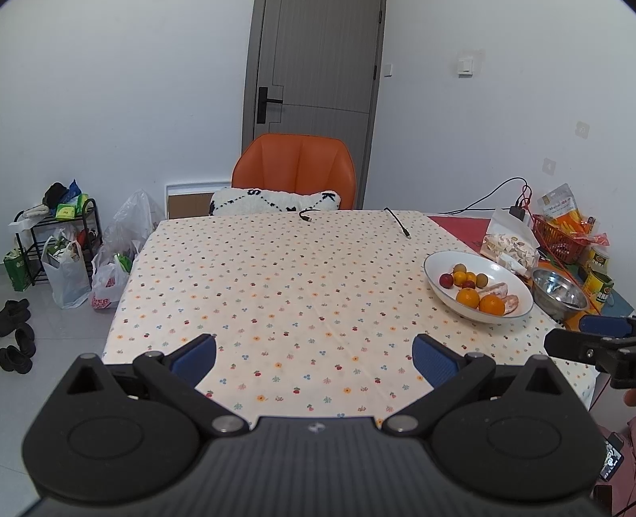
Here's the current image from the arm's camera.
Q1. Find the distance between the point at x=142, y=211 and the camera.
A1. It's roughly 1.47 metres from the lens.

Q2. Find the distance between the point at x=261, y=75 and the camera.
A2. It's roughly 1.55 metres from the lens.

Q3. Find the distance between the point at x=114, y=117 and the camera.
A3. It's roughly 1.35 metres from the lens.

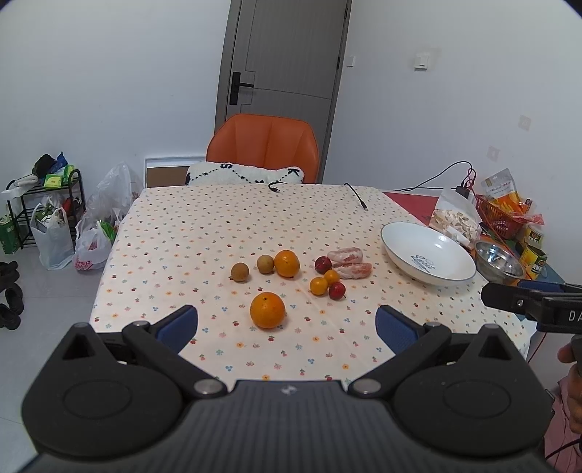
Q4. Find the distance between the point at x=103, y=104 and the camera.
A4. It's roughly 1.31 metres from the lens.

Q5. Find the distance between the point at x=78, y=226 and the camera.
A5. It's roughly 1.40 metres from the lens.

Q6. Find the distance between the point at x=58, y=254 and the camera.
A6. It's roughly 1.27 metres from the lens.

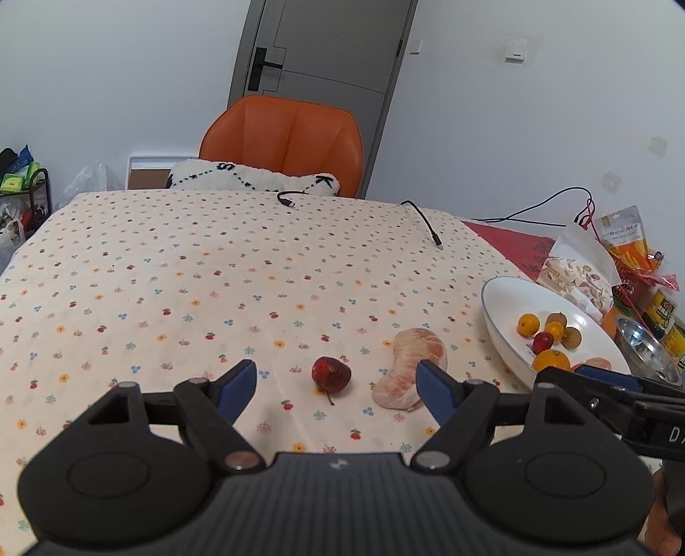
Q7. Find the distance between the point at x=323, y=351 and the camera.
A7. It's roughly 0.24 metres from the lens.

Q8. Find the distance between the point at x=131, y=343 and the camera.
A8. It's roughly 0.19 metres from the lens.

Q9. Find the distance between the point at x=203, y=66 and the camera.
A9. It's roughly 1.24 metres from the lens.

